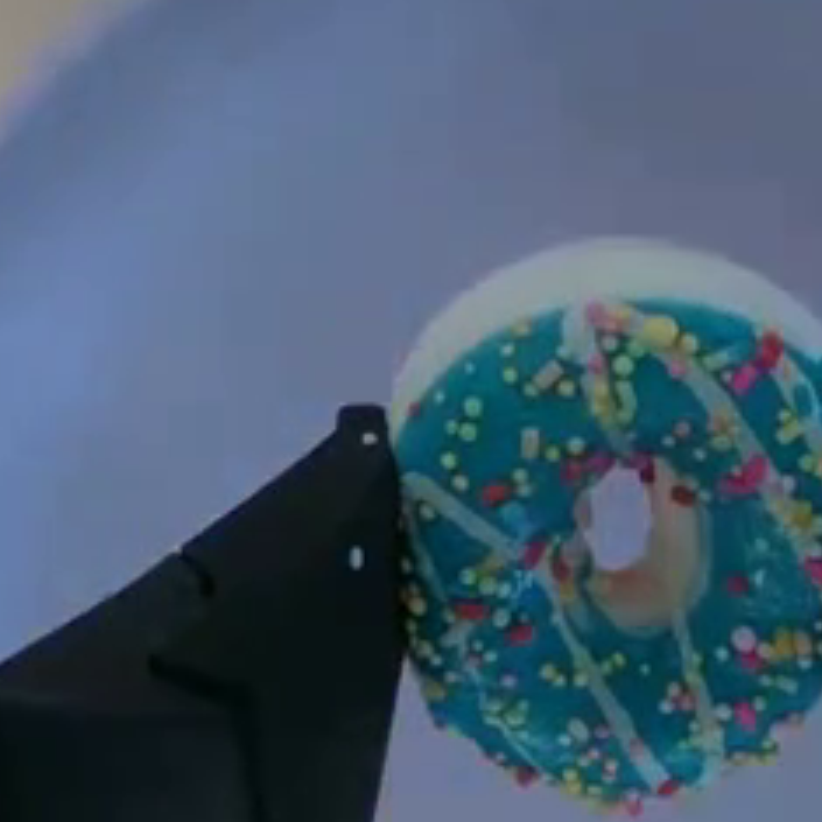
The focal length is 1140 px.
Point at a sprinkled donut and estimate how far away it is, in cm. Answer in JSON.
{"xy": [624, 372], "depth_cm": 8.6}
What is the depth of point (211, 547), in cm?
7.6
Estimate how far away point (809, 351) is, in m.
0.090
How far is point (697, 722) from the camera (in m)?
0.090
